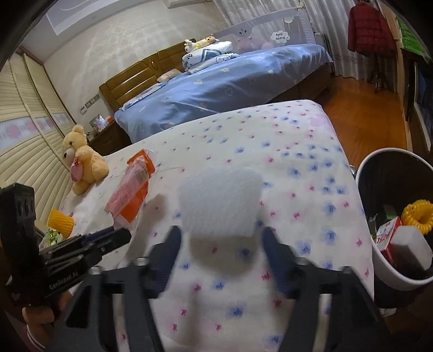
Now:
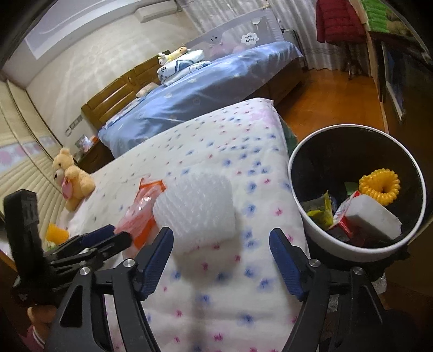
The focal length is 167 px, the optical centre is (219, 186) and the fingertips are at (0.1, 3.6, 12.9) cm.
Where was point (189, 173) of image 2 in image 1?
[241, 176]
